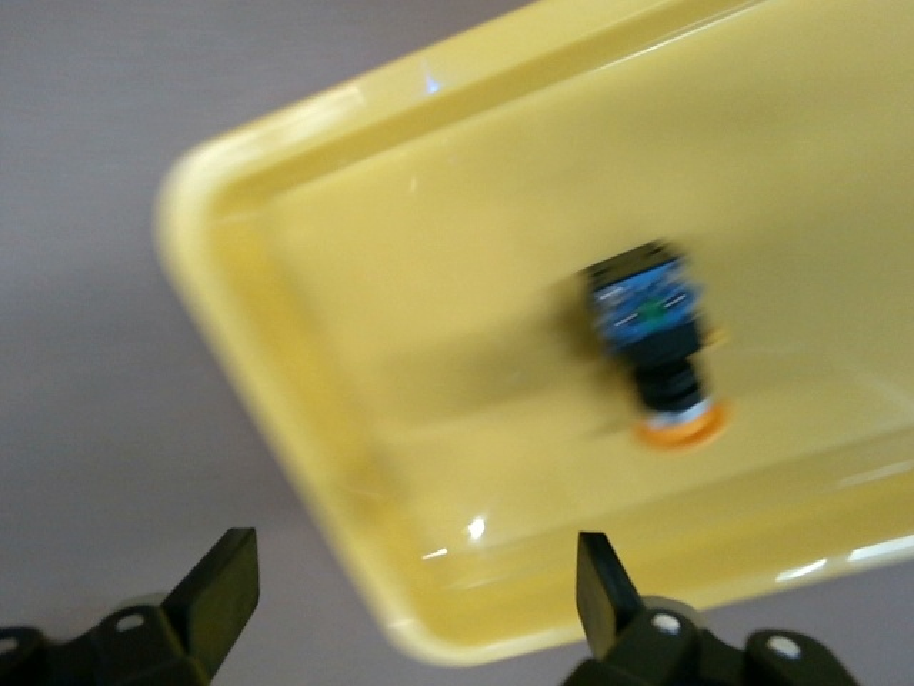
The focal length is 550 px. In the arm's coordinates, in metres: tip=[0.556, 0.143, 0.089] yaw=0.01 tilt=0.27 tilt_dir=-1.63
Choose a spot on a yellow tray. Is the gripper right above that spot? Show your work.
Yellow tray: at (376, 246)
Spot straight below the gripper: (437, 404)
Error right in the image ≈ -0.022 m
Error up in the image ≈ 0.071 m
Image right, in the arm's axes = (cos(yaw), sin(yaw)) = (cos(0.01), sin(0.01)) = (1.000, 0.010)
Image up, in the arm's axes = (-sin(yaw), cos(yaw)) = (-0.010, 1.000)
Move = error right × image right + error up × image up = -0.022 × (1.000, 0.010) + 0.071 × (-0.010, 1.000) = (-0.023, 0.071) m
Target = tip + move = (0.556, 0.143) + (-0.023, 0.071) = (0.533, 0.214) m
Distance to move = √((-0.023)² + 0.071²) = 0.075 m
Lined up (within 0.02 m)? 0.075 ≥ 0.02, so no
